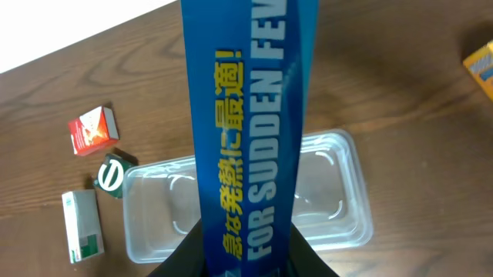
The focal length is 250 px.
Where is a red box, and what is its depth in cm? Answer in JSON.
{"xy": [93, 128], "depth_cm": 46.9}
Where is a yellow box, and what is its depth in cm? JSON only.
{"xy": [478, 64], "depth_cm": 32.5}
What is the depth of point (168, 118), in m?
0.468
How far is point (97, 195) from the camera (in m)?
0.485
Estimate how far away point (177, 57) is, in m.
0.480
